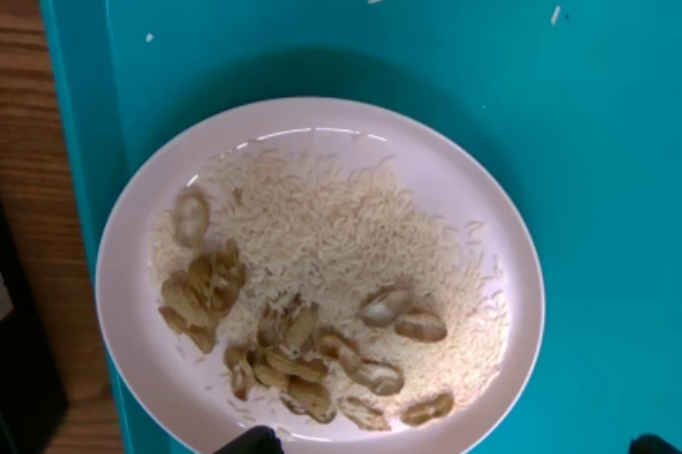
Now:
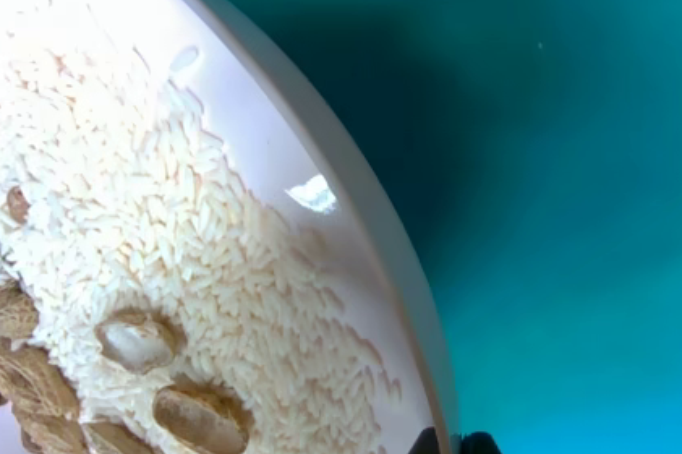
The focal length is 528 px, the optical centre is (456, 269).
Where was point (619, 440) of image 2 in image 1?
[574, 350]
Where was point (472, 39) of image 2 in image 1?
[422, 106]
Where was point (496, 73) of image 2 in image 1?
[442, 125]
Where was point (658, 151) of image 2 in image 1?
[553, 152]
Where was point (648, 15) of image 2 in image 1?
[528, 73]
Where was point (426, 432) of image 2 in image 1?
on the gripper
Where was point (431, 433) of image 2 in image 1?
on the gripper
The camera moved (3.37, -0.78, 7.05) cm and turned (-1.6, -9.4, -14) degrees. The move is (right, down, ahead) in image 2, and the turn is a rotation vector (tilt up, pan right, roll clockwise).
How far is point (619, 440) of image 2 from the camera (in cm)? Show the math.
Match in image 1: (574, 350)
Lens distortion: small
With the camera's turn undone = (574, 350) rotated by (1.6, 9.4, 14) degrees = (645, 377)
Parallax in y = 377 - 440 = -63 px
Pixels from centre = 377 - 269 = 108 px
Depth = (focal length × move down - pixels from centre × move ahead) / parallax = (528 × (-0.78) - 108 × 7.05) / (-63) = (-411.84 - 761.4) / (-63) = -1173.24 / (-63) = 18.6 cm
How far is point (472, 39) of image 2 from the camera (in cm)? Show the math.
Match in image 1: (422, 106)
Lens distortion: small
With the camera's turn undone = (422, 106) rotated by (1.6, 9.4, 14) degrees = (551, 95)
Parallax in x = 551 - 472 = 79 px
Pixels from centre = 551 - 456 = 95 px
Depth = (focal length × move right - pixels from centre × move ahead) / parallax = (528 × 3.37 - 95 × 7.05) / 79 = (1779.36 - 669.75) / 79 = 1109.61 / 79 = 14.0 cm
